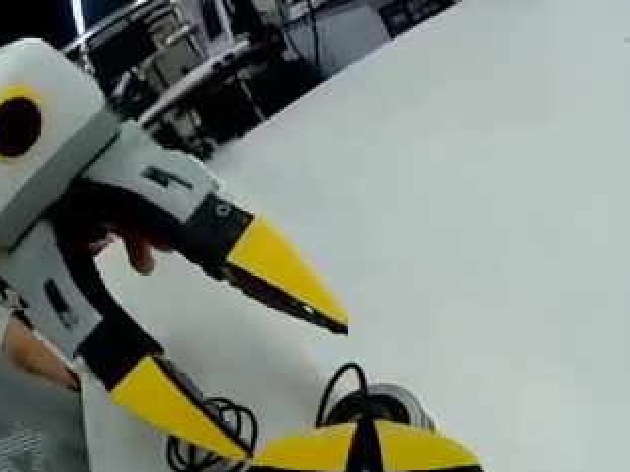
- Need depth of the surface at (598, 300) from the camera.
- Its depth is about 14.8 cm.
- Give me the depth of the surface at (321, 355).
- The surface at (321, 355) sits about 20.9 cm away.
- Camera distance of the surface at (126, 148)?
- Somewhere near 17.1 cm.
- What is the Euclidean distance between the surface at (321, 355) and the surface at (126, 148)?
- Estimated: 13.4 cm.
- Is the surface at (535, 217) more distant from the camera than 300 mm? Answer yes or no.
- no
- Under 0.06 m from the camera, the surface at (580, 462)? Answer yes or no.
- no
